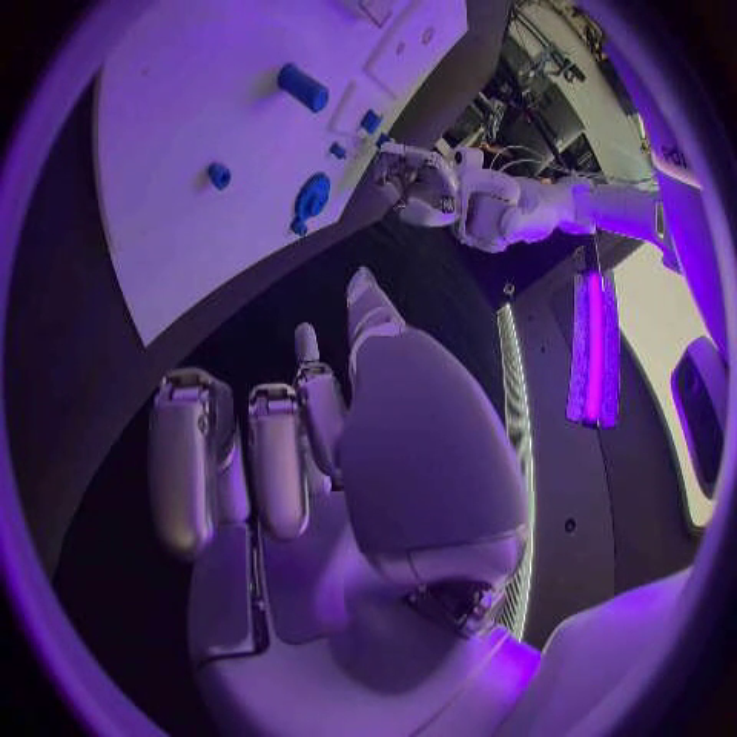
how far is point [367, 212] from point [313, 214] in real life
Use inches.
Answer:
It's about 14.8 inches.
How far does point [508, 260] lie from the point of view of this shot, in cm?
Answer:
Depth: 204.0 centimetres.
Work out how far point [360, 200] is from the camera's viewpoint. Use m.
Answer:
It's about 0.438 metres away.
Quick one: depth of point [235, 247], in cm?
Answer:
I'd say 19.4 centimetres.
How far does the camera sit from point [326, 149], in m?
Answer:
It's roughly 0.197 metres from the lens.
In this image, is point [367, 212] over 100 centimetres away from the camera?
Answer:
No
